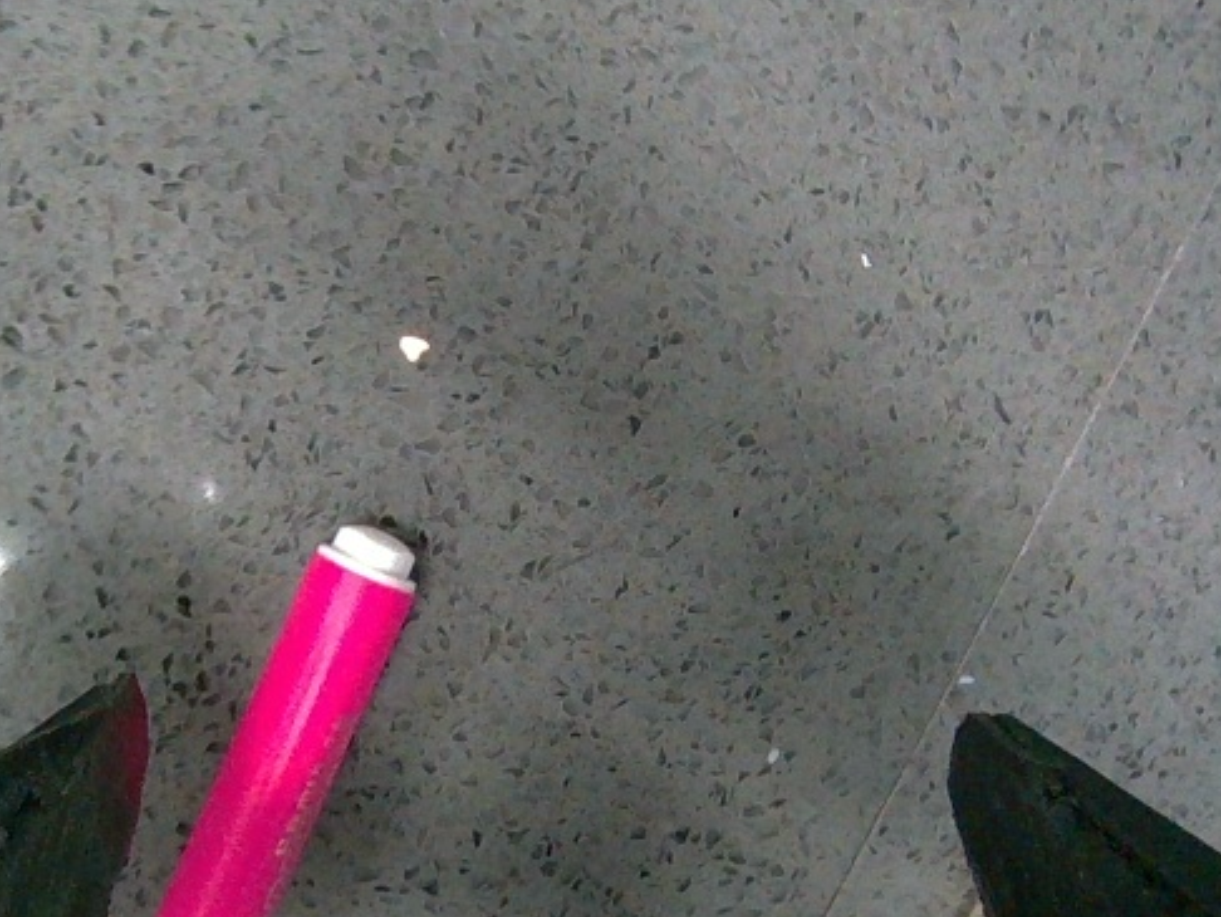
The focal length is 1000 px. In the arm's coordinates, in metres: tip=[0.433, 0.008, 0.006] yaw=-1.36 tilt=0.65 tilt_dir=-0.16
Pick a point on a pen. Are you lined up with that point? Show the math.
Pen: pixel (265, 835)
Going straight down, the gripper lands at: (437, 684)
Gap right in the picture ≈ -0.024 m
Gap up in the picture ≈ -0.018 m
Picture right, in the arm's axes = (cos(yaw), sin(yaw)) = (cos(-1.36), sin(-1.36)) = (0.209, -0.978)
Picture up, in the arm's axes = (-sin(yaw), cos(yaw)) = (0.978, 0.209)
Move = gap right × picture right + gap up × picture up = -0.024 × (0.209, -0.978) + (-0.018) × (0.978, 0.209) = (-0.023, 0.020) m
New position = tip + move = (0.433, 0.008) + (-0.023, 0.020) = (0.410, 0.028) m
Distance to move = √((-0.023)² + 0.020²) = 0.030 m
Lined up (within 0.02 m)? 0.030 ≥ 0.02, so no
